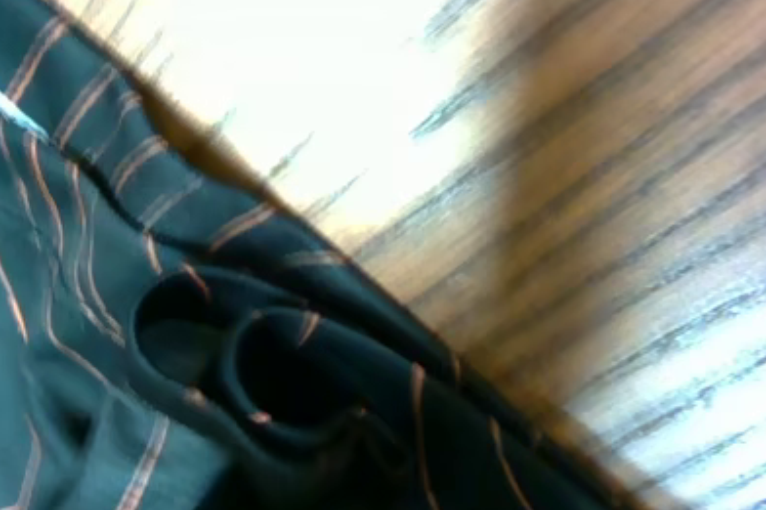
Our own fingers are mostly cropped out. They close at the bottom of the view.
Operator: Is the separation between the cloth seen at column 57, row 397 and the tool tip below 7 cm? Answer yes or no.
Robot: Yes.
